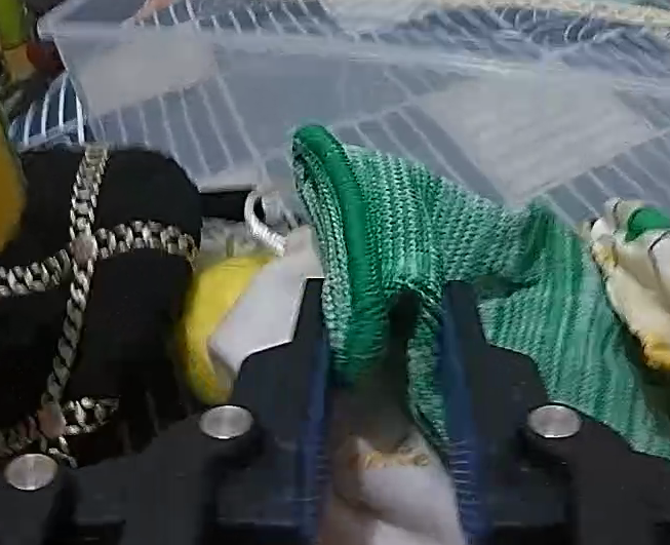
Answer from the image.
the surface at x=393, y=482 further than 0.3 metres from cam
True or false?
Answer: false
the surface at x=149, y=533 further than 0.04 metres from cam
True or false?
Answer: true
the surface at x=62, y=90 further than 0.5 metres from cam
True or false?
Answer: false
